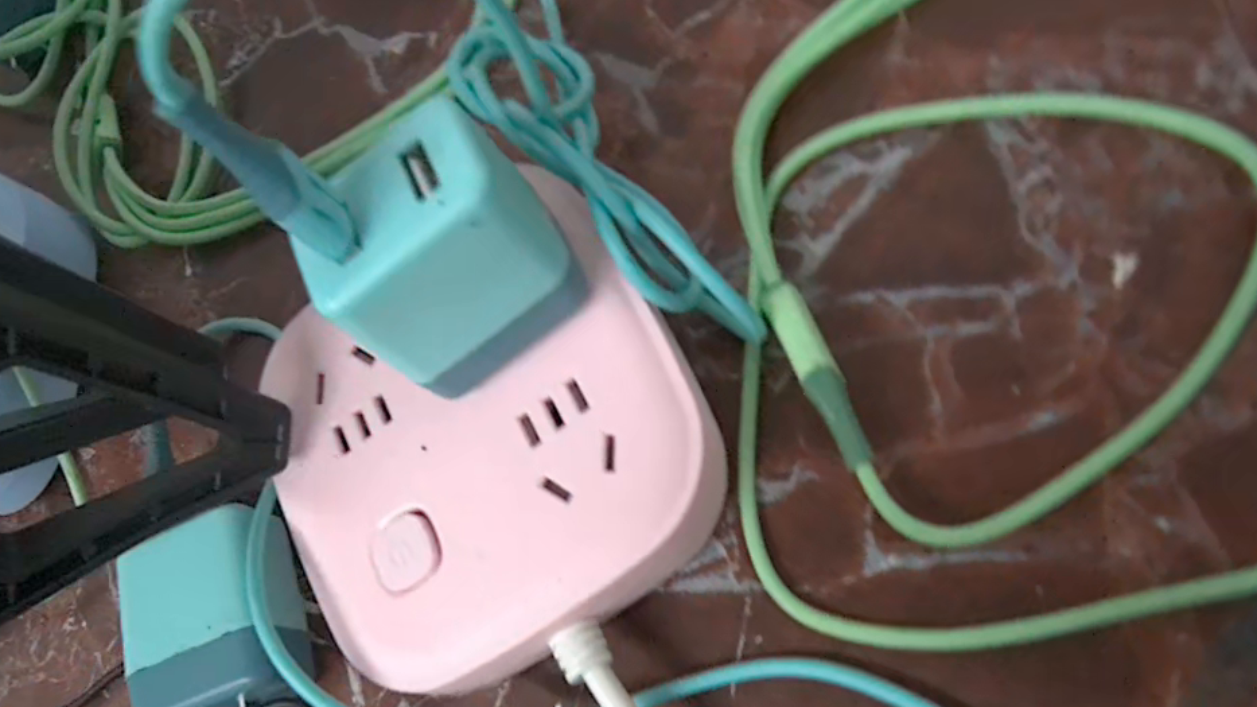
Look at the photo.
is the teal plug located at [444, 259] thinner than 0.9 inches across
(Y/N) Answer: N.
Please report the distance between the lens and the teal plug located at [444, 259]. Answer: 16.5 centimetres.
